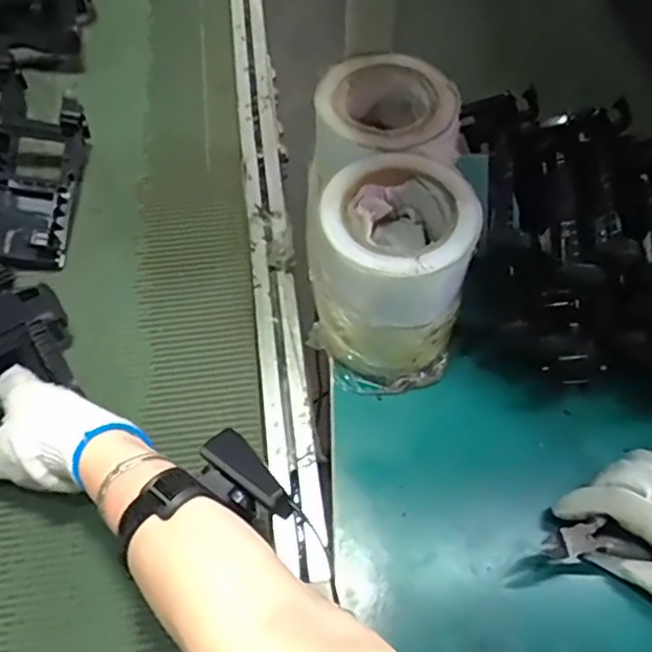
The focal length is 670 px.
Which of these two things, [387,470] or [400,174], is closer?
[400,174]

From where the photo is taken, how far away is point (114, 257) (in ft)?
2.149

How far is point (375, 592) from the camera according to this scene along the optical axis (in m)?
0.498

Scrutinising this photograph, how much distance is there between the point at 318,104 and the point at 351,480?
305mm

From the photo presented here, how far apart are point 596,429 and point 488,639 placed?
198mm

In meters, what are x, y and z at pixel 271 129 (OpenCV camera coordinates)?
(-0.060, -0.218, 0.747)

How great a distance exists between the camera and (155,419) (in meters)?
0.587

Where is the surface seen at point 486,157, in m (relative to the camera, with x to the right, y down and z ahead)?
(0.127, -0.133, 0.531)

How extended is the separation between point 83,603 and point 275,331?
0.276 metres

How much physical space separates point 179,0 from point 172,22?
0.041 m

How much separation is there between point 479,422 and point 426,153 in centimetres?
22.7

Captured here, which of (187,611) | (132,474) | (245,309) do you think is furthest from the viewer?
(245,309)

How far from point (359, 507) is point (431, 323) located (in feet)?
0.513

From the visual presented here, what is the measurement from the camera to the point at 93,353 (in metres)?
0.614

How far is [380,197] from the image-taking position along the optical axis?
51.9 cm

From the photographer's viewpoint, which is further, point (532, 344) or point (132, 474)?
point (532, 344)

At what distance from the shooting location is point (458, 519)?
1.727 ft

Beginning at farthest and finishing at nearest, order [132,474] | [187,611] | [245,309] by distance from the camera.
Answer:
[245,309] > [132,474] > [187,611]

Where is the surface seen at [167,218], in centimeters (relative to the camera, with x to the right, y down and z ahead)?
(-16.0, -10.9, 67.9)

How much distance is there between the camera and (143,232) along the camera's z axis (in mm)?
671

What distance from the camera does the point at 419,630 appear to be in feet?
1.597

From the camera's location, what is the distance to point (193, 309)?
640 mm

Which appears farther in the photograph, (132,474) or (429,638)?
(429,638)
